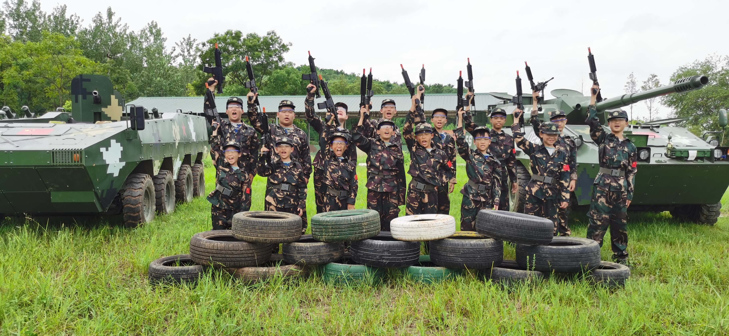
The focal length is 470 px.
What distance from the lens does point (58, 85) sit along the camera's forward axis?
3089cm

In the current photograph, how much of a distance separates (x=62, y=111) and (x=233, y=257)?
572cm

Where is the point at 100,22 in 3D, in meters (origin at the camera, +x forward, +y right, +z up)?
(44.25, -24.65, 13.59)

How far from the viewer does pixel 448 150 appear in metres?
5.90

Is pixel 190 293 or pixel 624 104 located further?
pixel 624 104

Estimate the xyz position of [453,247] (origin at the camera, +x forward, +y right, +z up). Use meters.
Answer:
(4.16, 0.78, -0.69)

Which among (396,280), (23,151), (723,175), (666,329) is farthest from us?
(723,175)

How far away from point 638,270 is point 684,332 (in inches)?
69.7

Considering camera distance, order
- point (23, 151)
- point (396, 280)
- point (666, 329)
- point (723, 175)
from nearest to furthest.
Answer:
point (666, 329), point (396, 280), point (23, 151), point (723, 175)

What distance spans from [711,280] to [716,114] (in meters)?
23.7

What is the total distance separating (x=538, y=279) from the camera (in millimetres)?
4078

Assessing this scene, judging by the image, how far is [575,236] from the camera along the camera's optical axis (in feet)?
20.9

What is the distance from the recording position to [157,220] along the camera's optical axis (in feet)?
23.2

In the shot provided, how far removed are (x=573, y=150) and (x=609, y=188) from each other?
795 mm

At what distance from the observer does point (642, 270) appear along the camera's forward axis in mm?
4961

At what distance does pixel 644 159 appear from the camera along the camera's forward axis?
6.36 metres

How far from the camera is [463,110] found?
20.5 feet

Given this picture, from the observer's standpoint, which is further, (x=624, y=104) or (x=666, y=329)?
(x=624, y=104)

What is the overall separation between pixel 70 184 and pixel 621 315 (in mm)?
5729

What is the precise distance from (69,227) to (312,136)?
26504mm

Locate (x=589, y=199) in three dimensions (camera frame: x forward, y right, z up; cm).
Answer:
(646, 307, -43)

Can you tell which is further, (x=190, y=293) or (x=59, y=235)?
(x=59, y=235)

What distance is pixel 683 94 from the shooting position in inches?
947
